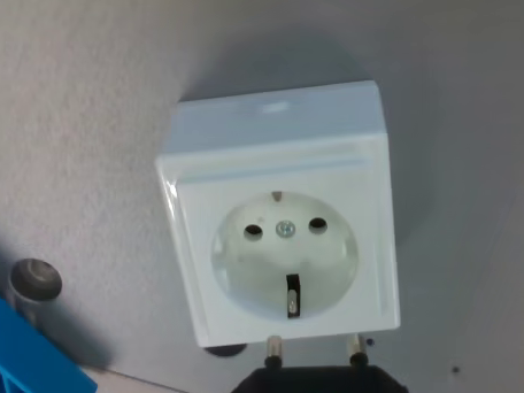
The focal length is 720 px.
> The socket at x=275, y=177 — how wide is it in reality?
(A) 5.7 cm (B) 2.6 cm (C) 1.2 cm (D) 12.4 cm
A
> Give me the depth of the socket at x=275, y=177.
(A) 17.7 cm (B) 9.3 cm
A
